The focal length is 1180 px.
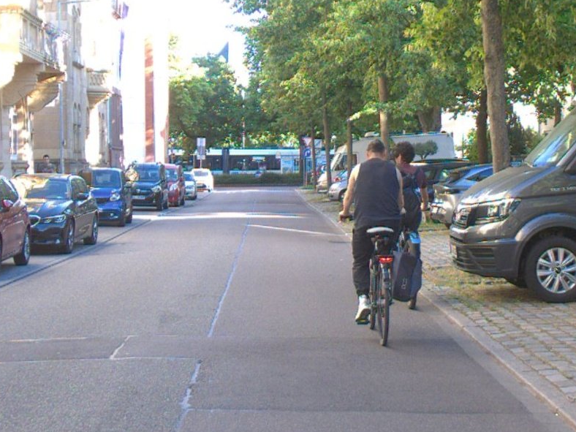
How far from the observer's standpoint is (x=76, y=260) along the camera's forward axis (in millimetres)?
22019

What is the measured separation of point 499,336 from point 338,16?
1532 centimetres

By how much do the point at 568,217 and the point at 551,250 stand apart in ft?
1.32

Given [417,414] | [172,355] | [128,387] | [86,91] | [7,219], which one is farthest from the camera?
[86,91]

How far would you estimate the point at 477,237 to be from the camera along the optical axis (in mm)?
13117

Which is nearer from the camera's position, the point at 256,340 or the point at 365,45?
the point at 256,340

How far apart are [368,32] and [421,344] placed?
15.8 metres

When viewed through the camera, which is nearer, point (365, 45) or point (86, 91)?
point (365, 45)

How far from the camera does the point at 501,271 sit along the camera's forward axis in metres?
12.9

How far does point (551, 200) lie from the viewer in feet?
42.1

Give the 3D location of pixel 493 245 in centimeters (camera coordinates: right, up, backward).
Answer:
(225, -31, -1299)

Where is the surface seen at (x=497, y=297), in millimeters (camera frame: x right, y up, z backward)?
(2420, -888, -13670)

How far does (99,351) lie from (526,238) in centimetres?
508

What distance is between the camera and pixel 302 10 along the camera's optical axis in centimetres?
2830

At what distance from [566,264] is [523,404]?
526cm

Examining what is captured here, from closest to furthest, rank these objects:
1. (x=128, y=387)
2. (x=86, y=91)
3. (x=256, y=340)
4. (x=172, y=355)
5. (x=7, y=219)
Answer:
1. (x=128, y=387)
2. (x=172, y=355)
3. (x=256, y=340)
4. (x=7, y=219)
5. (x=86, y=91)

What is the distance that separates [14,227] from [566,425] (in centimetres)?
1246

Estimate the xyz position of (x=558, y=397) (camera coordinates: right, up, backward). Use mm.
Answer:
(1837, -1170, -8062)

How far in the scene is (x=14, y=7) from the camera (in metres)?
29.5

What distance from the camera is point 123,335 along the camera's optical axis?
10962mm

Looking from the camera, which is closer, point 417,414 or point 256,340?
point 417,414

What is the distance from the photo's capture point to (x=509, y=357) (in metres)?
9.65

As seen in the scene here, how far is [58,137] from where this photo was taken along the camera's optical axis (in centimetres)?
4392
